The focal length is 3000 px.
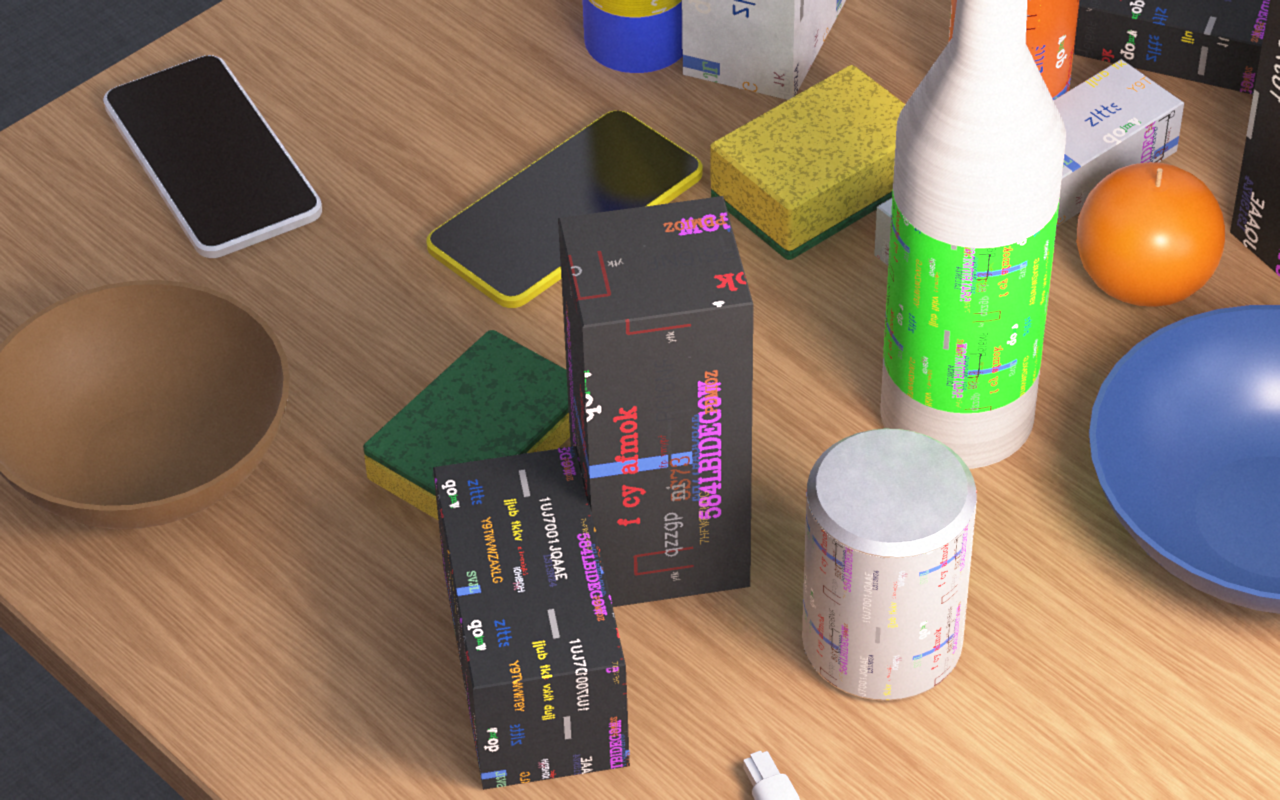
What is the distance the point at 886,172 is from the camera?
1568 mm

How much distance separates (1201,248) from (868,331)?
0.171 meters

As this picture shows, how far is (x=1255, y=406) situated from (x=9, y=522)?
0.608m

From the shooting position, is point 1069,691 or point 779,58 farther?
point 779,58

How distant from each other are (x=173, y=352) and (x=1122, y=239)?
1.560ft

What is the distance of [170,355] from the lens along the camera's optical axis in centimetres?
149.8

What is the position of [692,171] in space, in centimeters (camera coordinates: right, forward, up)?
(2.8, 159.5, 12.1)

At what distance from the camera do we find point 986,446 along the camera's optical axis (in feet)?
4.755

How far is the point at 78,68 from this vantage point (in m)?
2.950

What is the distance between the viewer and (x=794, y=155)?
61.28 inches

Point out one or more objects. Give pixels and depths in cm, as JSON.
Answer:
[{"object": "sponge", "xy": [471, 418], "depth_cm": 145.5}, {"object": "box", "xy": [532, 618], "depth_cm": 130.5}]

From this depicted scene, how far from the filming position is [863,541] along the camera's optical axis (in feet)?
4.222

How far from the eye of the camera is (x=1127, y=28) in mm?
1638

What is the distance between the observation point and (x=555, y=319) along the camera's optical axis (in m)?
1.534

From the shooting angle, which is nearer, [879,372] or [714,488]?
[714,488]

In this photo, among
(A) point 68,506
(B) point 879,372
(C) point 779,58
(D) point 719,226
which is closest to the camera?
(D) point 719,226

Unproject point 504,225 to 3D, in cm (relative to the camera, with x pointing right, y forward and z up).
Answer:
(-7.1, 157.0, 9.1)

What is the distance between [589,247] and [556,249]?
0.262m
